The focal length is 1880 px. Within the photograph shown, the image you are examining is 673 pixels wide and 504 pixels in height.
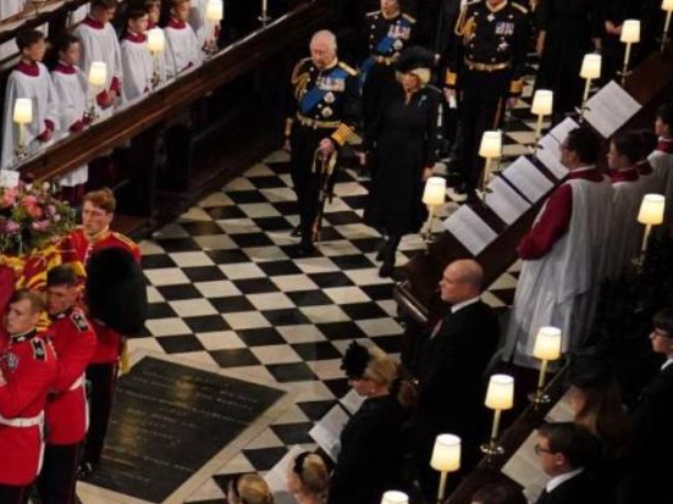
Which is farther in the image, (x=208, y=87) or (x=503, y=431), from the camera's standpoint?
(x=208, y=87)

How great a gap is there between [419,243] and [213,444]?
13.6ft

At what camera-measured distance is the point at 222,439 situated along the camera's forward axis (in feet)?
41.3

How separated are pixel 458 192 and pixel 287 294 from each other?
2.73m

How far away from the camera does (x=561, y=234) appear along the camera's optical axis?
479 inches

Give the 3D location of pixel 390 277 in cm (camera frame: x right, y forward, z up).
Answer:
(44, 1532, -21)

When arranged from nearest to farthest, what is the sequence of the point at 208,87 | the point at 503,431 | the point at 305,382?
the point at 503,431 < the point at 305,382 < the point at 208,87

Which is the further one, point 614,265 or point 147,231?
point 147,231

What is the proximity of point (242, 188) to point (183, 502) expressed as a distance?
5.59 meters

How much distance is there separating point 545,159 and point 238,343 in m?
2.64

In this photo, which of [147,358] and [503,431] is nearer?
[503,431]

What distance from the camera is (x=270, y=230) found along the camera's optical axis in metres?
16.1

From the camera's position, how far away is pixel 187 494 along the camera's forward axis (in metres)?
11.9

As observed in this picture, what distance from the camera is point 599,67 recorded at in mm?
14229

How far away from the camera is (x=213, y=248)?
15559mm

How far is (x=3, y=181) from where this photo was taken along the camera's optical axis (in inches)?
418

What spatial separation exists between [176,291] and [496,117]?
11.4ft

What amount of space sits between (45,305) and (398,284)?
9.91ft

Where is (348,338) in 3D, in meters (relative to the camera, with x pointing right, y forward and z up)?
(0.09, 14.22, -0.66)

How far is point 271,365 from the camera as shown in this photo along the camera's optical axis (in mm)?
13680

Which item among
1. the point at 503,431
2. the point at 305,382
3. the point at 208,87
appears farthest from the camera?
the point at 208,87

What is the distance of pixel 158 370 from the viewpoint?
13369 mm

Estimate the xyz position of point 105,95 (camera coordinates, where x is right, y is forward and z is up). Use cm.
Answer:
(-186, 1506, 126)
